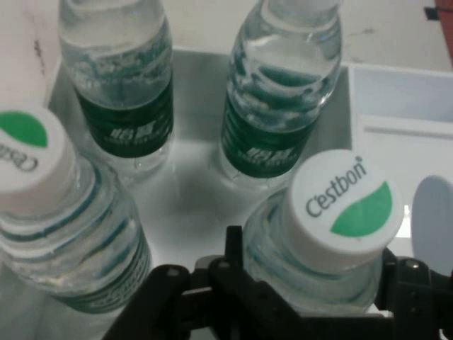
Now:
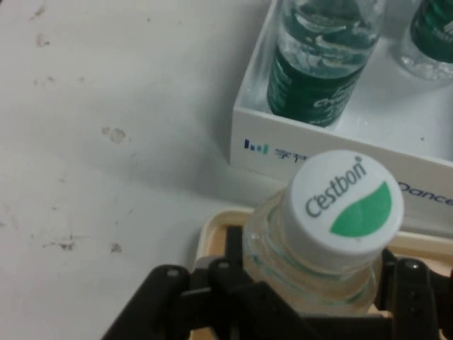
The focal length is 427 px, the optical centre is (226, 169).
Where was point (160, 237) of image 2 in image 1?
out of view
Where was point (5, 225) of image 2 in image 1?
out of view
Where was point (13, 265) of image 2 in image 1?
out of view
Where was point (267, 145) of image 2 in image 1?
out of view
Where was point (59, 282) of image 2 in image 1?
out of view
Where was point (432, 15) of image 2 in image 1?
[232, 138]
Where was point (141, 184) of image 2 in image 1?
out of view
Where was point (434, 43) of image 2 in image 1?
[245, 164]
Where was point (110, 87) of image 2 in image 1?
out of view
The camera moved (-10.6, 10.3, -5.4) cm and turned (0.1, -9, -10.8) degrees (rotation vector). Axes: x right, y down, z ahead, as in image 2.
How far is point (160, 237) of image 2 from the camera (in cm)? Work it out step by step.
In image 1: out of view, so can't triangulate
Estimated depth ≈ 32.1 cm
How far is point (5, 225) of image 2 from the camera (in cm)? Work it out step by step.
In image 1: out of view, so can't triangulate
Estimated depth ≈ 32.4 cm
